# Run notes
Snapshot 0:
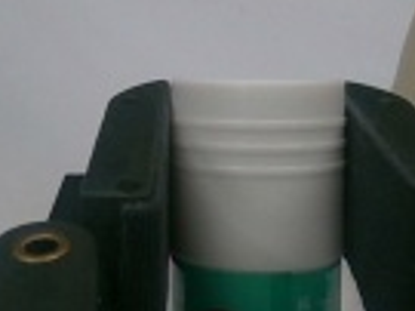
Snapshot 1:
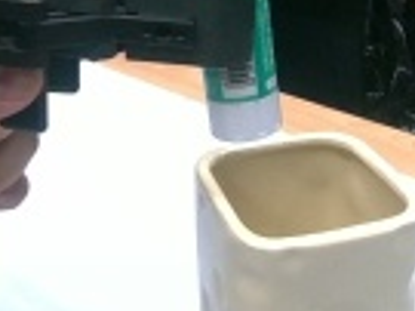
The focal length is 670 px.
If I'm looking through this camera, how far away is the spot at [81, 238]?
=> 43.7 cm.
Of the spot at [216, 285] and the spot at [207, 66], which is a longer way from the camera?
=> The spot at [216, 285].
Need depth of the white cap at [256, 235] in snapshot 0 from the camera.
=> 8.5 cm.
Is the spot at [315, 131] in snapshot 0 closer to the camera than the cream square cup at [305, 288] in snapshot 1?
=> Yes.
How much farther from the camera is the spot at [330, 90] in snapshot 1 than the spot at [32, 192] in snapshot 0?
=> 153.2 cm.
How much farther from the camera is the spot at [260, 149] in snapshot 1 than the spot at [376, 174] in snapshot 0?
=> 23.0 cm.
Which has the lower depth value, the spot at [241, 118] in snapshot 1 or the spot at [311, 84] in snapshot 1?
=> The spot at [241, 118] in snapshot 1.
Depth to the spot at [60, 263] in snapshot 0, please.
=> 6.4 cm.
